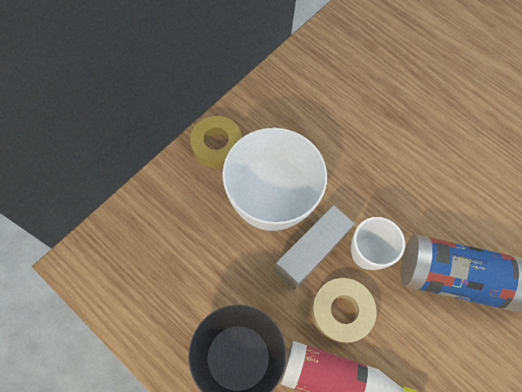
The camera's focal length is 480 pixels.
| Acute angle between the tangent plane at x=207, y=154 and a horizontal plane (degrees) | 1 |
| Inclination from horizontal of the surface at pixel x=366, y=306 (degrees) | 0 |
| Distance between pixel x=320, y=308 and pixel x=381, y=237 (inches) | 4.5 |
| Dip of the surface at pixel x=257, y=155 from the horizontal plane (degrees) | 76 |
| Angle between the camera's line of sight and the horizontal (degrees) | 69 |
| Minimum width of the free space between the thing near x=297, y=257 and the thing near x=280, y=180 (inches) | 0.5 |
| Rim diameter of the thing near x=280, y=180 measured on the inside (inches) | 4.5 |
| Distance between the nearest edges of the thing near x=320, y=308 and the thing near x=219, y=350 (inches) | 2.1 |
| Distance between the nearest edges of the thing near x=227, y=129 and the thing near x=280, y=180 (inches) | 0.4 |
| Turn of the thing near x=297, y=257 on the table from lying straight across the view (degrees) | 46 |
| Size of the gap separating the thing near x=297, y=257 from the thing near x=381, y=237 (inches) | 0.2 |
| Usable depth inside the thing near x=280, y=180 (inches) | 2.3 |
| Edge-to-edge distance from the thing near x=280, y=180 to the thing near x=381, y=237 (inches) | 2.0 |
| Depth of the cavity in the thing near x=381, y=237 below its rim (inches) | 2.0 |
